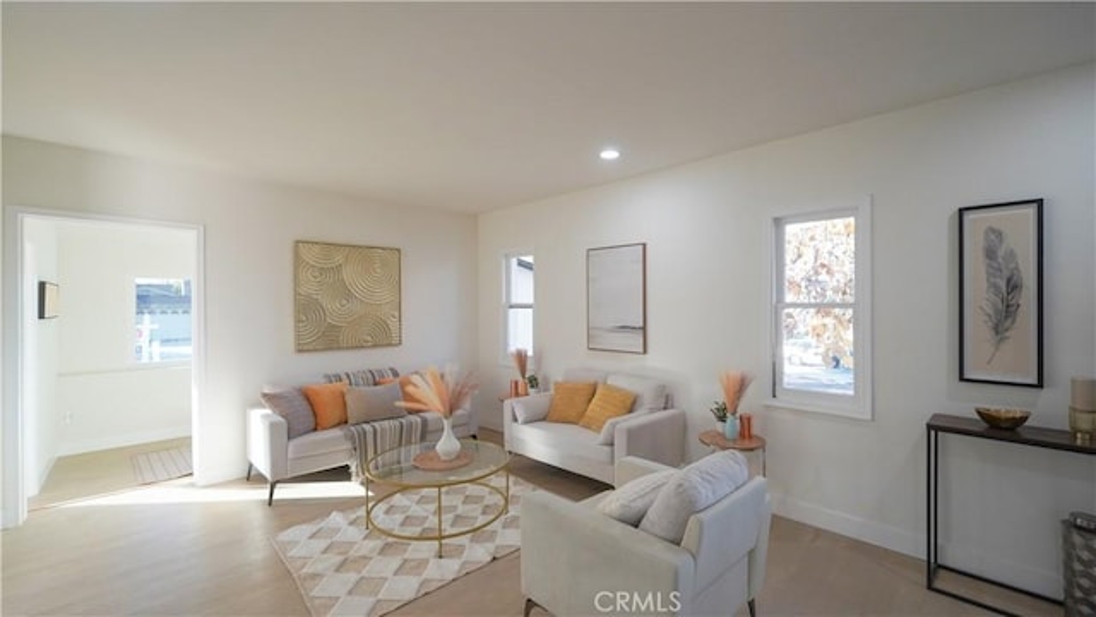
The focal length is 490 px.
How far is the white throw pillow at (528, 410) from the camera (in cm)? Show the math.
Opposite edges: (512, 406), (548, 406)
Physical size ≈ 32.0 cm
Size in pixels = 548 - 512 = 36 px
Depth = focal length × physical size / size in pixels = 490 × 32.0 / 36 = 435.6 cm
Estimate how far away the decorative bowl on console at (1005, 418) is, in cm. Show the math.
Opposite edges: (974, 411), (1030, 415)
Physical size ≈ 27.1 cm
Size in pixels = √((1030 - 974)² + (415 - 411)²) = 56 px
Depth = focal length × physical size / size in pixels = 490 × 27.1 / 56 = 237.1 cm
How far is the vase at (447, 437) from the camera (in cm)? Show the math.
Opposite edges: (451, 417), (441, 459)
Physical size ≈ 28.8 cm
Size in pixels = √((451 - 441)² + (459 - 417)²) = 43 px
Depth = focal length × physical size / size in pixels = 490 × 28.8 / 43 = 328.2 cm
